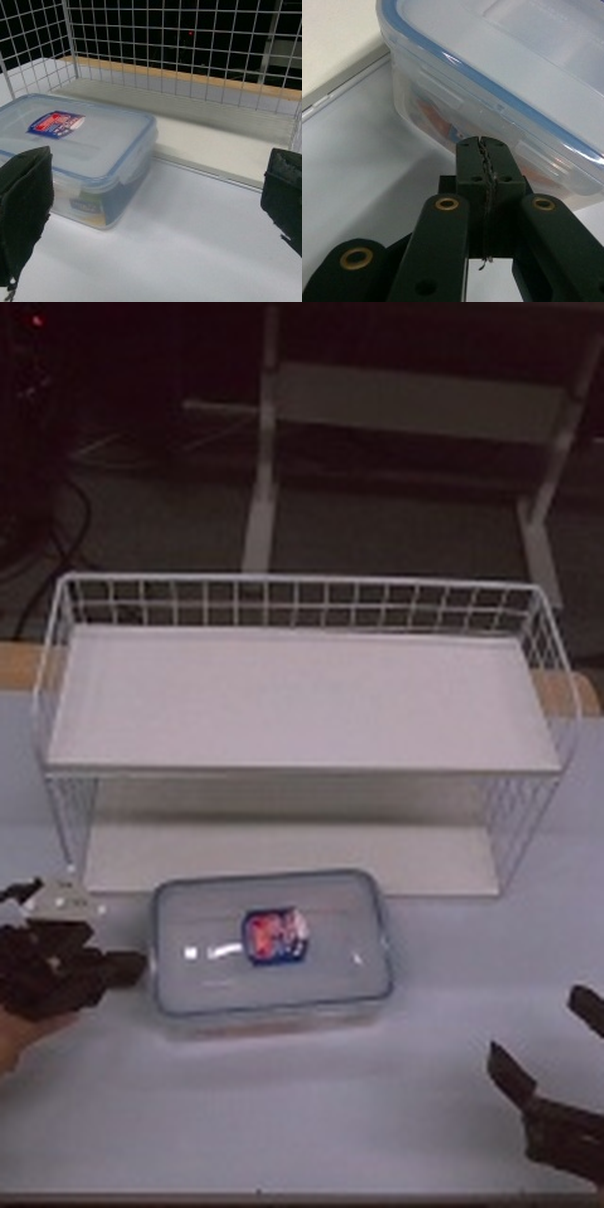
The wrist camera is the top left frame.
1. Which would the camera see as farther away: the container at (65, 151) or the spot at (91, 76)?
The spot at (91, 76).
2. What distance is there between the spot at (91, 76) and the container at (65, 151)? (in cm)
34.2 centimeters.
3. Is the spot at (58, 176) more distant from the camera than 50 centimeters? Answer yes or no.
No.
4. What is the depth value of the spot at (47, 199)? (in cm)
8.6 centimeters.
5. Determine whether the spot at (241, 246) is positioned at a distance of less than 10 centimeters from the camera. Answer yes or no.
No.
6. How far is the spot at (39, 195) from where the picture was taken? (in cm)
8.2 centimeters.
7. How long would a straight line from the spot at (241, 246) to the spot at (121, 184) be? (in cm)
11.8 centimeters.
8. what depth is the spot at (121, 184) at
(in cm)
24.2 centimeters.
